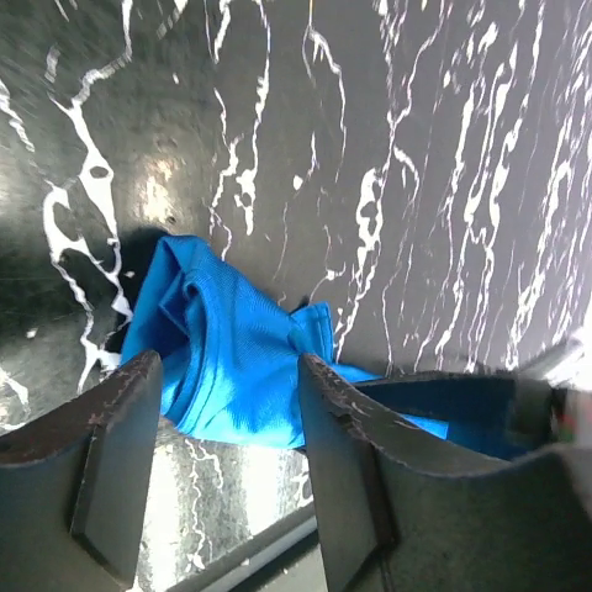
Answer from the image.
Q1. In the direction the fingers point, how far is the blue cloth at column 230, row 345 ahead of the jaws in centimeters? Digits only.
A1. 2.1

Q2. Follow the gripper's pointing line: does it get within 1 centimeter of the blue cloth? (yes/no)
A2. no

